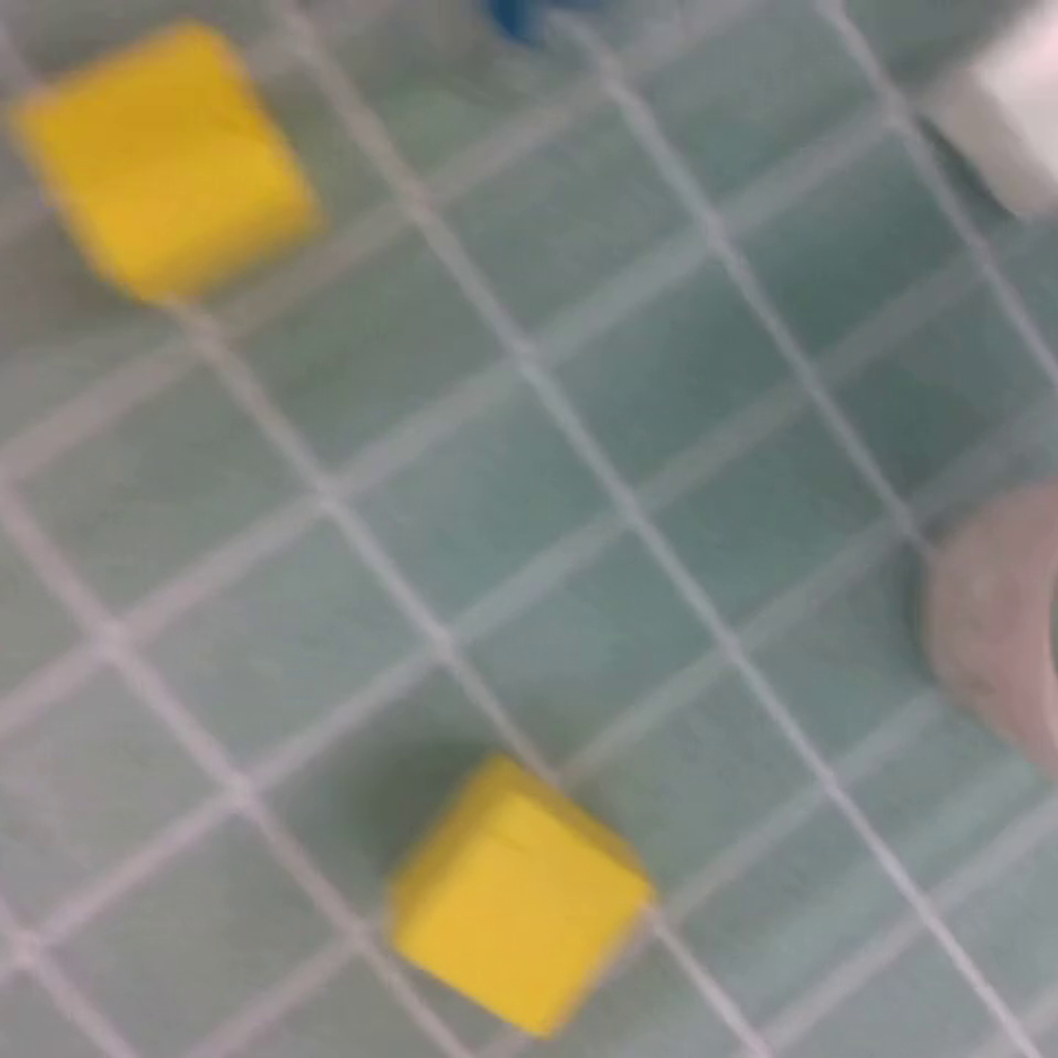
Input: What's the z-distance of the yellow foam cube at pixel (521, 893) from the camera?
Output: Around 0.259 m
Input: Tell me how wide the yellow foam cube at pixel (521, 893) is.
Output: Around 0.047 m
